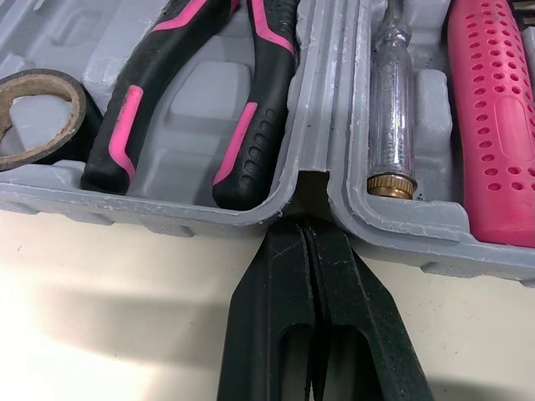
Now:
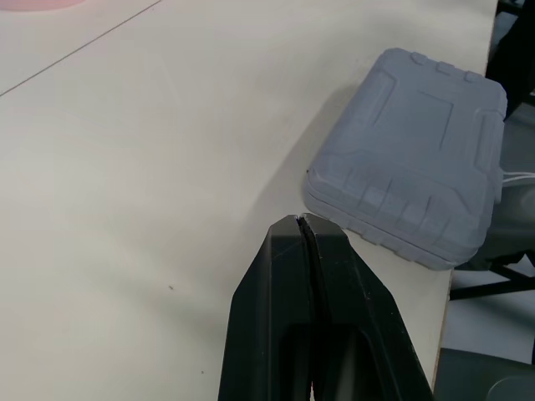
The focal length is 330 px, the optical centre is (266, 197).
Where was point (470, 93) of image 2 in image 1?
out of view
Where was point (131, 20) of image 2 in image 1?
out of view
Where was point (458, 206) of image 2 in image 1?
out of view
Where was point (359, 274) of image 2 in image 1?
on the gripper
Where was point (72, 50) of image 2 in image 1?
out of view
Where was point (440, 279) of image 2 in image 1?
out of view
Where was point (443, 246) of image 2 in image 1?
out of view
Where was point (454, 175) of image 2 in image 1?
out of view
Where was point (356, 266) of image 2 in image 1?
on the gripper
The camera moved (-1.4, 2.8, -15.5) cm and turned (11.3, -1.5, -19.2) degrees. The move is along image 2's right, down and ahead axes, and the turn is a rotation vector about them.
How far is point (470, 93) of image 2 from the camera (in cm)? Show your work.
Same point in image 1: out of view, so can't triangulate
Depth ≈ 27.2 cm
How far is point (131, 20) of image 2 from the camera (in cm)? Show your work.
Same point in image 1: out of view, so can't triangulate
Depth ≈ 36.9 cm
